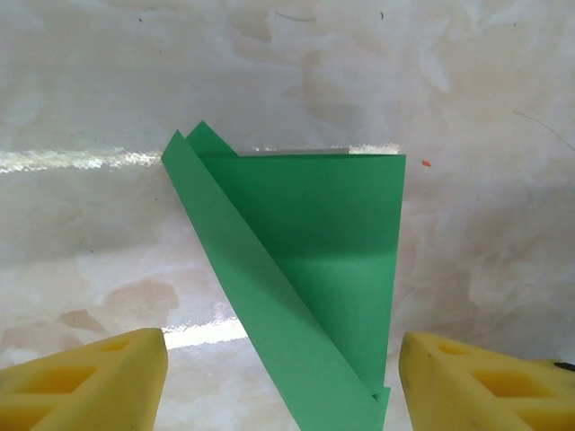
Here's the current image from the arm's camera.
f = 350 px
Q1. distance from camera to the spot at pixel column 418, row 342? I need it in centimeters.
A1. 8.4 centimeters.

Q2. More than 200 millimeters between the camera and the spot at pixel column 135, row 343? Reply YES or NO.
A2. NO

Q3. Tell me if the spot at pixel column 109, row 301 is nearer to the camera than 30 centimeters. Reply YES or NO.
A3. YES

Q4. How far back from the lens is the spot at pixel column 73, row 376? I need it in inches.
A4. That's 2.9 inches.

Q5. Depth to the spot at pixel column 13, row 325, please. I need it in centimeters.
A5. It's 12.0 centimeters away.

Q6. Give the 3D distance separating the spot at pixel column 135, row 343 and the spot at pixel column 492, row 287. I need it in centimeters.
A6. 15.4 centimeters

